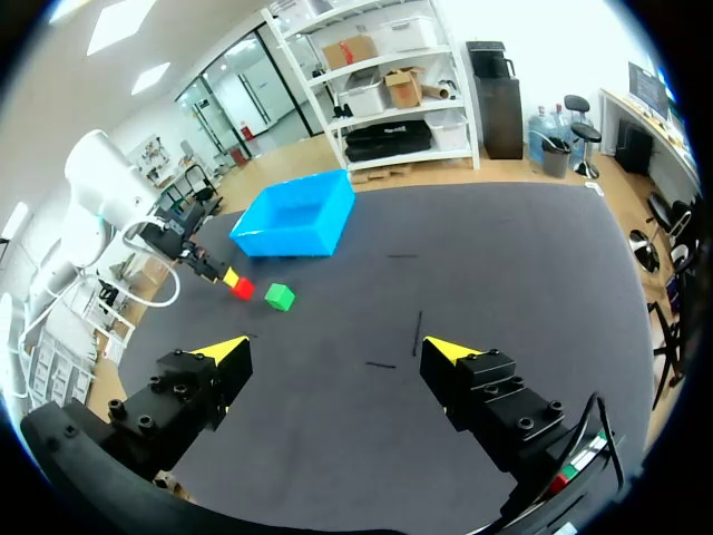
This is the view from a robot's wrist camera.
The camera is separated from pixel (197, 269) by 0.346 metres.
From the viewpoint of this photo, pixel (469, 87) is 1.318 metres away.
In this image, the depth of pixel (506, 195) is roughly 0.337 metres.
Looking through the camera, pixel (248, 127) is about 3.493 metres away.
